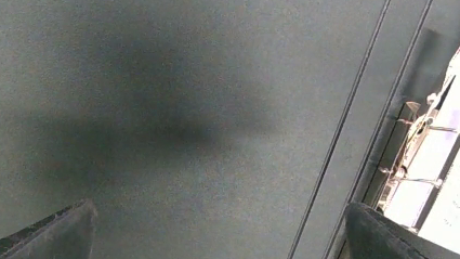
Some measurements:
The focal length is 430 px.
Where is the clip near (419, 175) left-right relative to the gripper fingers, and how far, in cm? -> right by 9.0
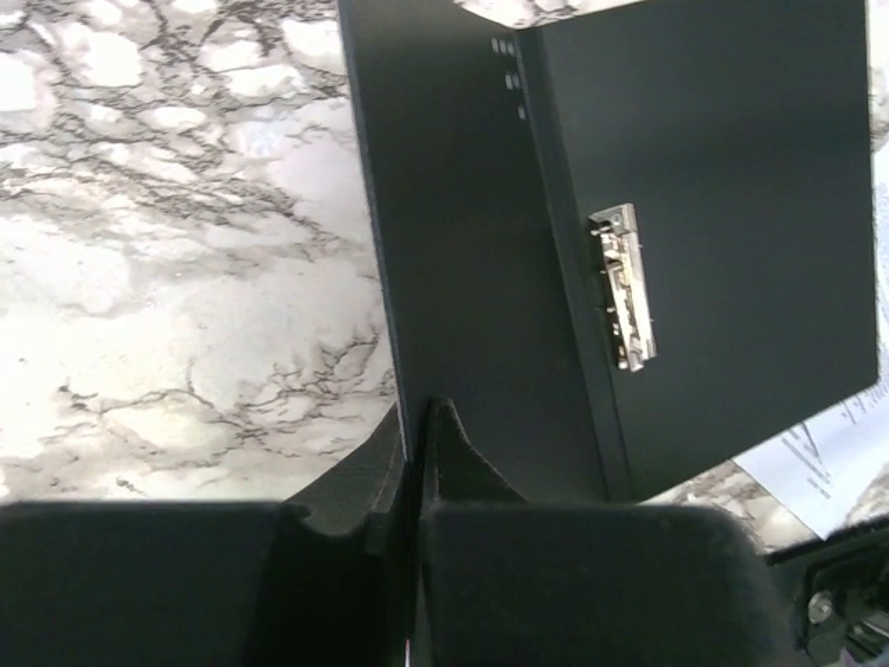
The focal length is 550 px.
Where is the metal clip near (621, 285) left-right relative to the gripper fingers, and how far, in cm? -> right by 11.0
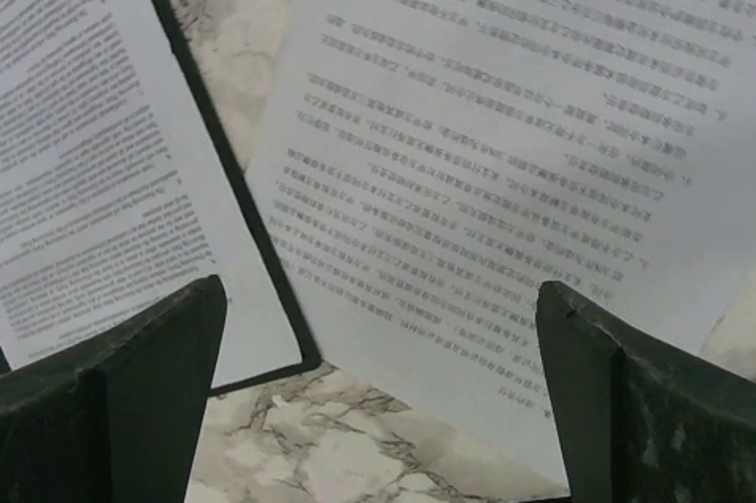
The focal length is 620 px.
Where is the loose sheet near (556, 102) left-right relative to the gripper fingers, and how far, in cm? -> right by 6.6
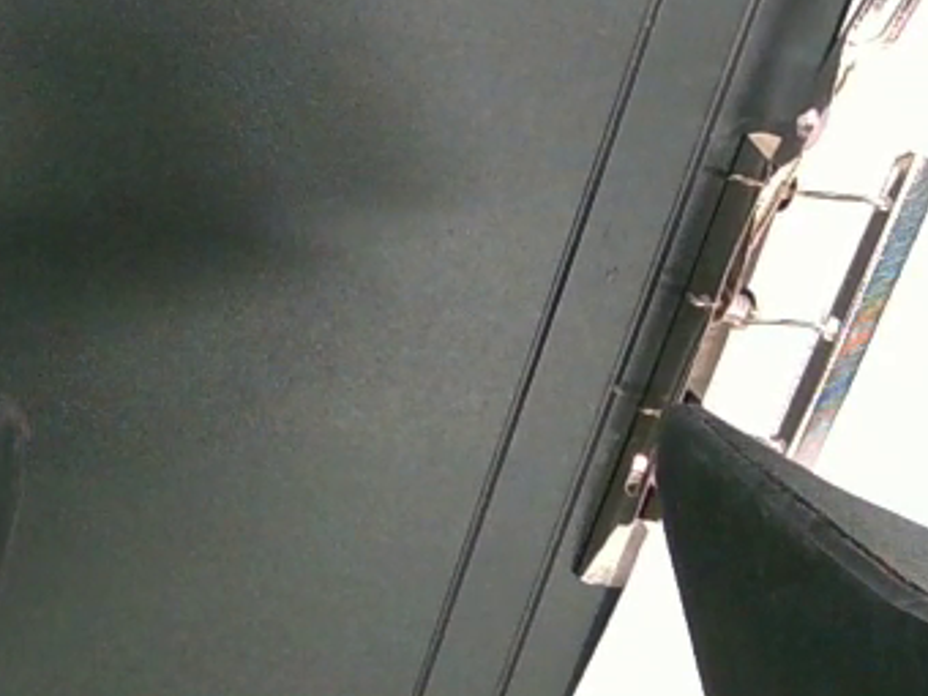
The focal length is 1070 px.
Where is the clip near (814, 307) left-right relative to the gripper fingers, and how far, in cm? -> right by 8.6
